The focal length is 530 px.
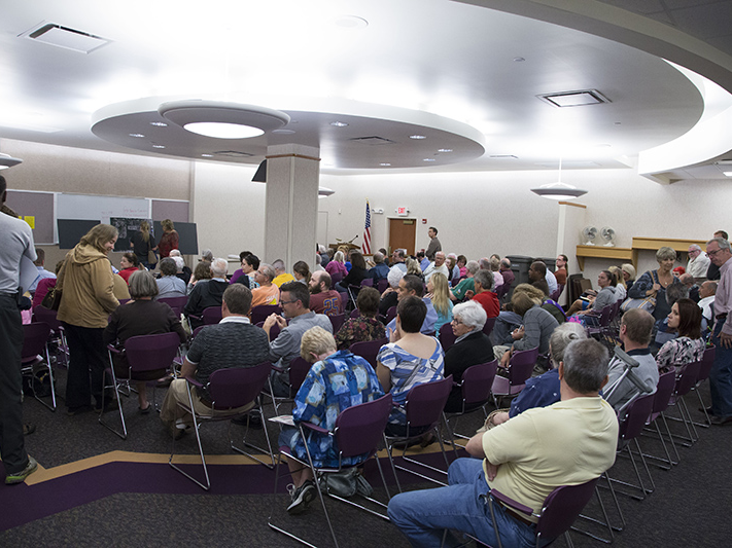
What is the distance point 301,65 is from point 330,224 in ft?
42.0

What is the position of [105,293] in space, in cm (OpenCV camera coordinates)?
(-225, 17, 455)

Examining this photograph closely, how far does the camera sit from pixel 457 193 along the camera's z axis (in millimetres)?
16387

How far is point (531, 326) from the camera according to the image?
502 cm

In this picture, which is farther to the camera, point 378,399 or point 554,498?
point 378,399

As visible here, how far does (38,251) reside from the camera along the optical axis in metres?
6.07

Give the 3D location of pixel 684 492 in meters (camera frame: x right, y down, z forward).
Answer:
(2.40, 1.65, 4.04)

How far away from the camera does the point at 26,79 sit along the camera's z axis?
673 centimetres

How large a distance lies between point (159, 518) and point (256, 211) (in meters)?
14.3

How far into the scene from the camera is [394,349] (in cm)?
366

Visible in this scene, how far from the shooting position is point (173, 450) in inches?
157

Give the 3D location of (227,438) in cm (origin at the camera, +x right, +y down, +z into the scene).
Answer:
(-116, 137, 441)

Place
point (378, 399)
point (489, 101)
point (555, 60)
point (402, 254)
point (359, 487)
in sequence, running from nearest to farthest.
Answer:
1. point (378, 399)
2. point (359, 487)
3. point (555, 60)
4. point (489, 101)
5. point (402, 254)

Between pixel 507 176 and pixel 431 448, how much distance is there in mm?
12325

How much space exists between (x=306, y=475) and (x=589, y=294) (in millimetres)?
7516

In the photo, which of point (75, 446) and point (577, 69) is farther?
point (577, 69)

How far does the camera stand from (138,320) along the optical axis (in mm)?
4406

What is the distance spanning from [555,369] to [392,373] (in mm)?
1058

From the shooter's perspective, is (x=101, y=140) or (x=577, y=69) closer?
(x=577, y=69)

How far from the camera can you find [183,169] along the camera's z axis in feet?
51.5

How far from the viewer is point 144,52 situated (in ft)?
18.8

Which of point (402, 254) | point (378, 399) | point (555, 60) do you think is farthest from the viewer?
point (402, 254)

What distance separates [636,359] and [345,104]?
481cm
